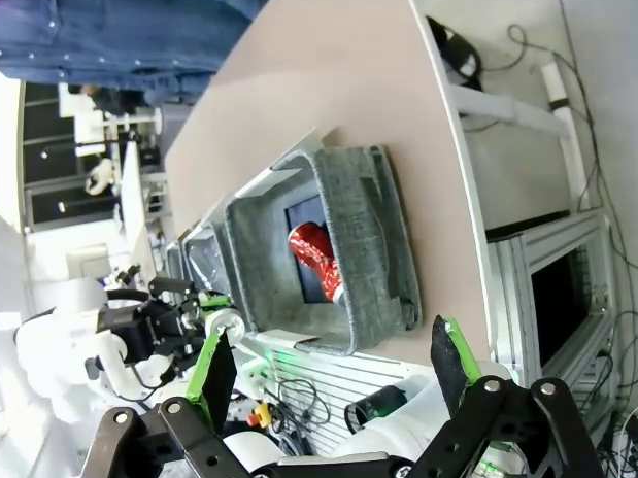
farther from lens, the spot at pixel 51,134 or the spot at pixel 348,419 - The spot at pixel 51,134.
spatial distance the spot at pixel 242,97 to the spot at pixel 177,144 - 56.1 cm.
depth reading for the spot at pixel 310,194 - 54.1 cm.
the spot at pixel 276,432 range from camera - 113.8 cm.
the spot at pixel 348,419 to the spot at pixel 175,194 straight line - 98.7 cm.
depth to the spot at pixel 177,144 - 116.5 cm.
